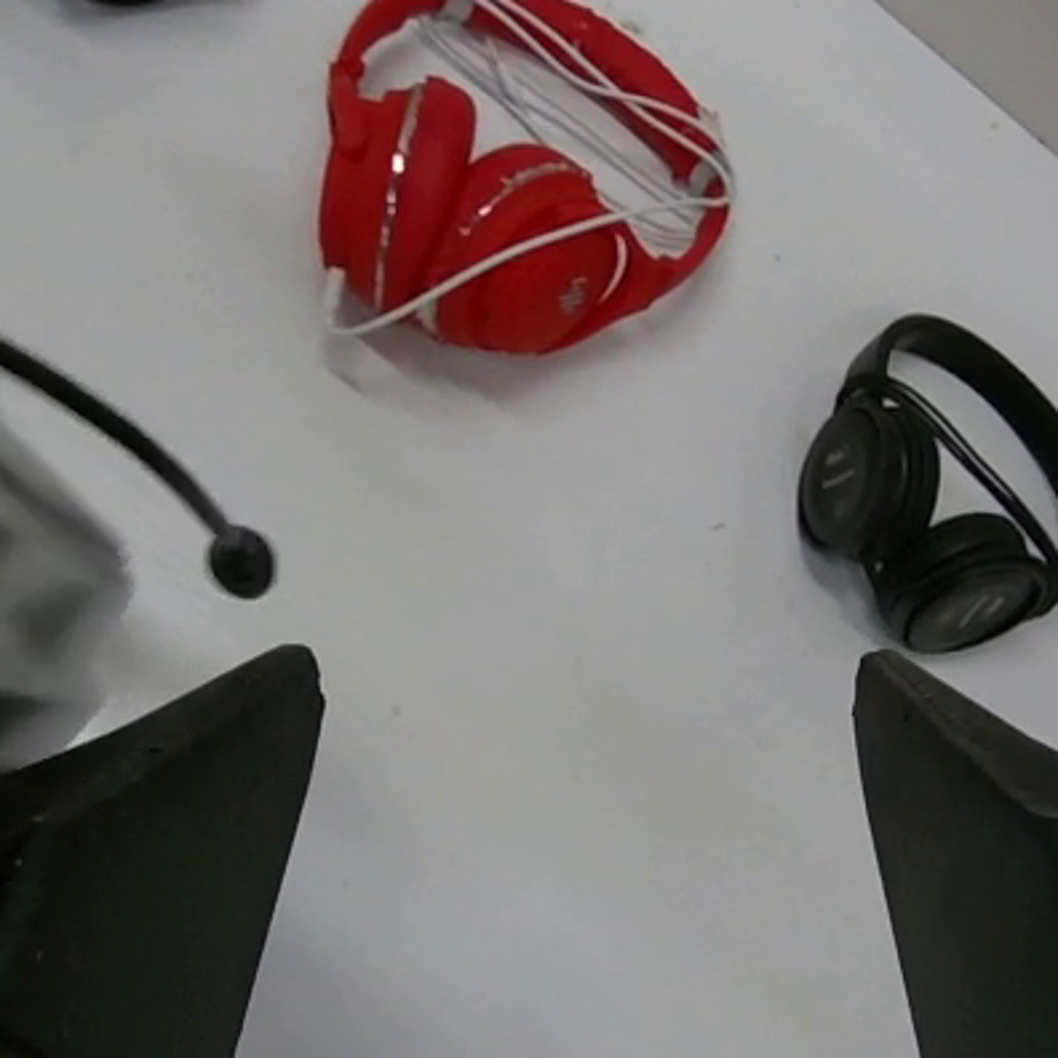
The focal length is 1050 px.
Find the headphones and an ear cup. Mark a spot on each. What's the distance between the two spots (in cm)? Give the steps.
Headphones: pixel (957, 583), depth ≈ 42.9 cm
Ear cup: pixel (399, 172), depth ≈ 36.9 cm
Difference across the image ≈ 26.2 cm
Depth difference = 42.9 − 36.9 = 6.0 cm
Straight-line distance = √(difference across the image² + depth difference²) = √(26.2² + 6.0²) = 26.9 cm
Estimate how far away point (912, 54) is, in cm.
60.7
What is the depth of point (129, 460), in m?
0.376
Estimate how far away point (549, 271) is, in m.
0.390
